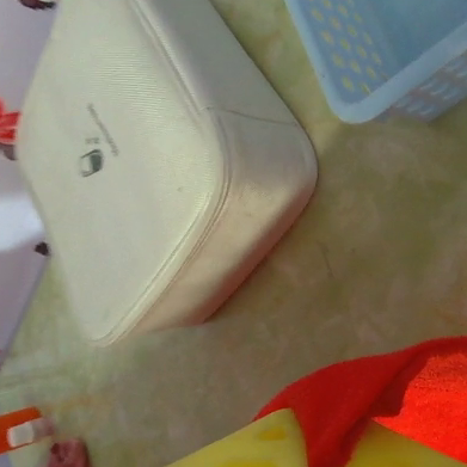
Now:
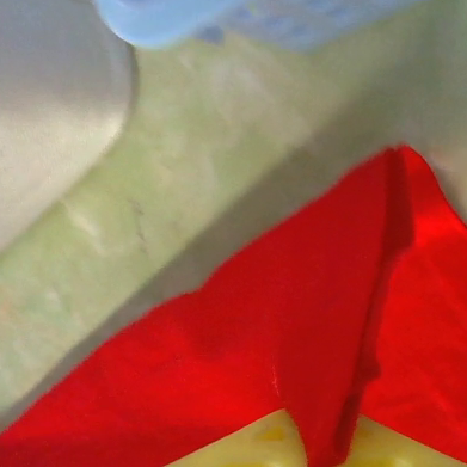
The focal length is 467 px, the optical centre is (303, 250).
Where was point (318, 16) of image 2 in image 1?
[439, 96]
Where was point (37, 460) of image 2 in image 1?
hidden
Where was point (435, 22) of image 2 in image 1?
out of view
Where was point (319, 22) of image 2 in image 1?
[439, 99]
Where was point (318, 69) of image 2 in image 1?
[440, 130]
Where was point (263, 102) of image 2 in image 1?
[406, 158]
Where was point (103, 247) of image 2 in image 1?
[300, 281]
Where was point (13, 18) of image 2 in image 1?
[259, 136]
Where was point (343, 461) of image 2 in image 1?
on the gripper
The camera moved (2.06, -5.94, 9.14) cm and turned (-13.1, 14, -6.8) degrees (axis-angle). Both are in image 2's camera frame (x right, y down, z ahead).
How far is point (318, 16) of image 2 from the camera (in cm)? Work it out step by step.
Match in image 1: (439, 96)
Lens distortion: small
Corrected for the turn = (439, 96) rotated by (13.1, -14, 6.8) degrees = (353, -11)
Shift in x = 353 - 318 = 35 px
Pixels from centre = 353 - 303 = 50 px
Depth = (focal length * move right - pixels from centre * move ahead) / shift = (467 * 2.06 - 50 * 9.14) / 35 = (962.02 - 457) / 35 = 505.02 / 35 = 14.4 cm
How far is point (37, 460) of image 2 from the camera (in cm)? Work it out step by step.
Match in image 1: hidden, so can't triangulate
Depth by eye: about 27.5 cm
